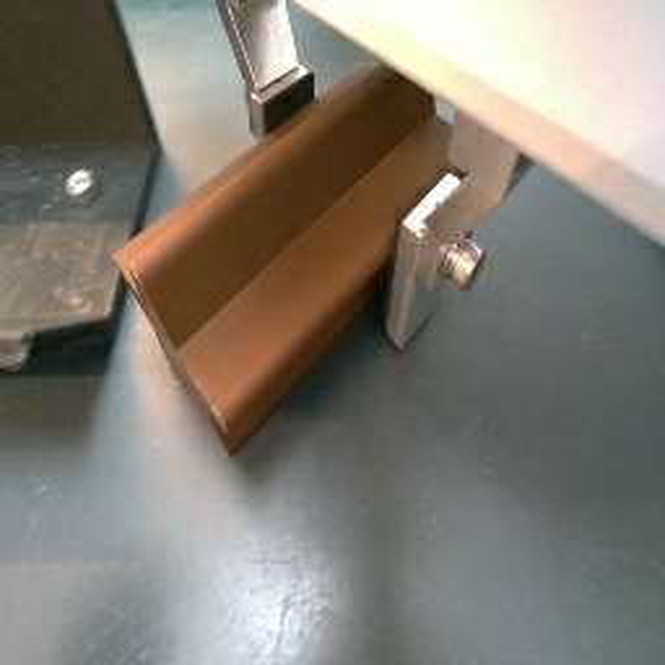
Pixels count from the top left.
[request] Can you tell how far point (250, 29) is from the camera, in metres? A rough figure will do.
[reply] Around 0.13 metres.
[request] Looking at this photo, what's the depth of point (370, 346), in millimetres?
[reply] 137 millimetres or so.
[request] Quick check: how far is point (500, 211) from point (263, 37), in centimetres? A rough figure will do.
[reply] I get 10 centimetres.
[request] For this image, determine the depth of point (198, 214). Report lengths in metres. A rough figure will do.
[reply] It's roughly 0.11 metres from the lens.
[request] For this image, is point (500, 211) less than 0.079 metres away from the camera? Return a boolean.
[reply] false
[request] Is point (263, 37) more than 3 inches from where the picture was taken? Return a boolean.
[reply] true
